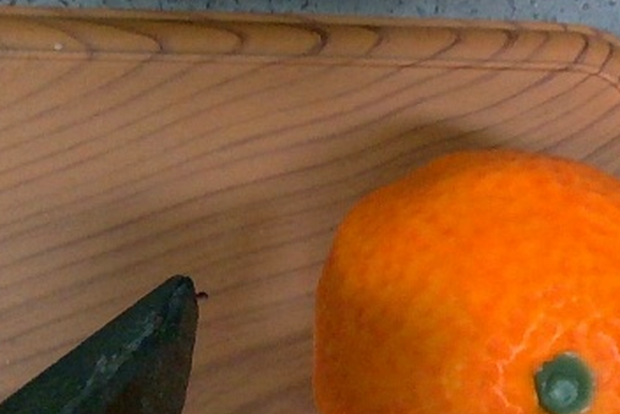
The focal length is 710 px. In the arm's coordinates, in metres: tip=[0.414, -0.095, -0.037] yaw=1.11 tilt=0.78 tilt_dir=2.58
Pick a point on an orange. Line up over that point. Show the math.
Orange: at (513, 362)
Where the gripper would land: (487, 305)
Error right in the picture ≈ 0.003 m
Error up in the picture ≈ -0.008 m
Picture right, in the arm's axes = (cos(yaw), sin(yaw)) = (cos(1.11), sin(1.11)) = (0.445, 0.896)
Picture up, in the arm's axes = (-sin(yaw), cos(yaw)) = (-0.896, 0.445)
Move = error right × picture right + error up × picture up = 0.003 × (0.445, 0.896) + (-0.008) × (-0.896, 0.445) = (0.009, -0.001) m
New position = tip + move = (0.414, -0.095) + (0.009, -0.001) = (0.423, -0.096) m
Distance to move = √(0.009² + (-0.001)²) = 0.009 m
Lined up already (within 0.02 m)? 0.009 < 0.02, so yes
